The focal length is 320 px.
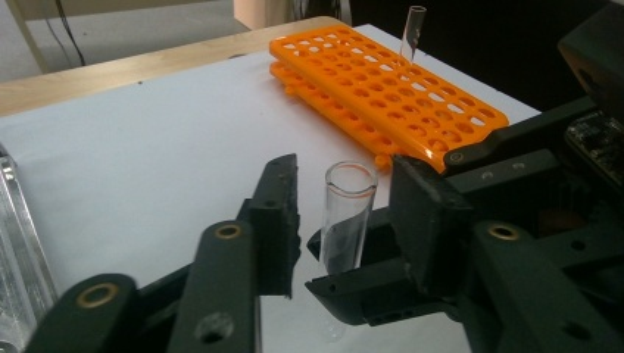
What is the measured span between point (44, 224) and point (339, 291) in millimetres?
231

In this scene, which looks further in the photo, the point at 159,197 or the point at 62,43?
the point at 62,43

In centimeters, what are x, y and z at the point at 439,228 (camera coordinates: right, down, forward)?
(2.8, 1.1, 7.0)

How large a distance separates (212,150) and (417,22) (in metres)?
0.226

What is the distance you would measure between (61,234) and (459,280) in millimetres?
255

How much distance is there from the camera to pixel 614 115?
10.1 centimetres

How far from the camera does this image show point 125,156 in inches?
10.93

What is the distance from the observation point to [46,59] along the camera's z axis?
1.296 metres

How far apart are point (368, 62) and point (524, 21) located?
810 millimetres

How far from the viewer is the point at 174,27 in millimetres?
1966

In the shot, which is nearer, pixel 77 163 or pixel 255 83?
pixel 77 163

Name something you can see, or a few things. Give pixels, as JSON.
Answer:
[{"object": "clear test tube", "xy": [346, 216]}]

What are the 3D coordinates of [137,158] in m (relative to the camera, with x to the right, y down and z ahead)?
(-0.152, -0.016, 0.278)

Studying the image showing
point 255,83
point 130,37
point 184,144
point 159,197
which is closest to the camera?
point 159,197

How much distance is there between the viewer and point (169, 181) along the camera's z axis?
0.868ft

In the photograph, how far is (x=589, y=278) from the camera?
0.260ft

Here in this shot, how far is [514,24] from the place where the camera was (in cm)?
90.5

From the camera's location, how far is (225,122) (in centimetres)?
32.6
